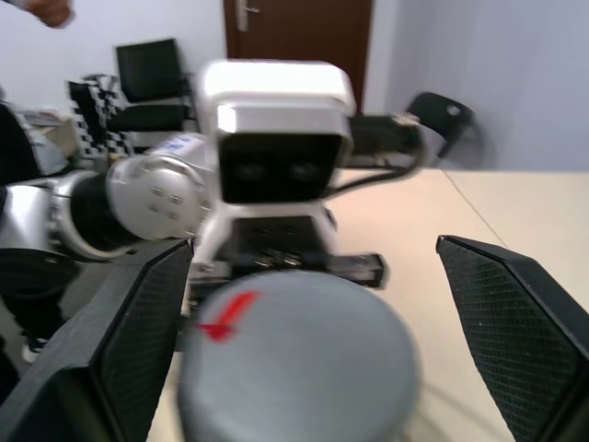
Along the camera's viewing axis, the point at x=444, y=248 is 10.0 cm out.
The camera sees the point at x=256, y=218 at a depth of 14.1 cm.
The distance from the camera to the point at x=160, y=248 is 8.5 cm.
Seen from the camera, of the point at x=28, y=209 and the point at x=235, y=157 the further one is the point at x=28, y=209.
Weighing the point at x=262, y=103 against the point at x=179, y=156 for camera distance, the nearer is the point at x=262, y=103.
